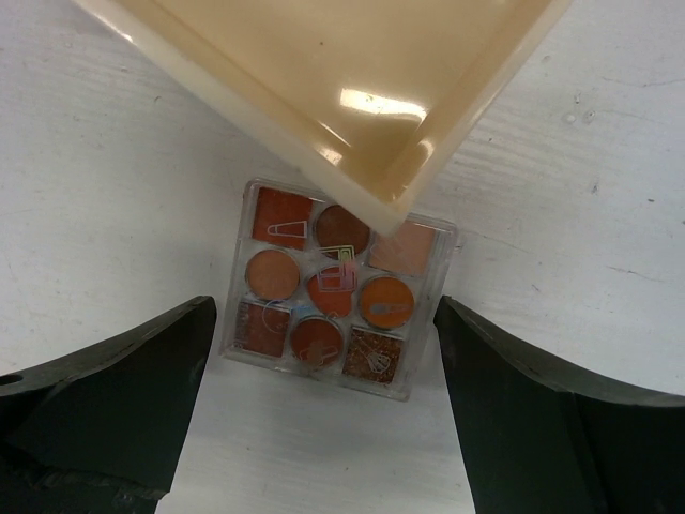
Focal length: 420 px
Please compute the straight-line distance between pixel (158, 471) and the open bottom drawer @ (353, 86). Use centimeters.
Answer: 12.5 cm
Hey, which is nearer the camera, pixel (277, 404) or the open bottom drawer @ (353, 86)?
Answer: the open bottom drawer @ (353, 86)
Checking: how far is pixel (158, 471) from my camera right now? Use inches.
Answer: 4.2 in
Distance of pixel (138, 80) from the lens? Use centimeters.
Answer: 14.0 cm
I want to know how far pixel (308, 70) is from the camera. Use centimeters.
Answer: 13.4 cm
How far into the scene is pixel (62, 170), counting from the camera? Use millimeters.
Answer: 149 mm
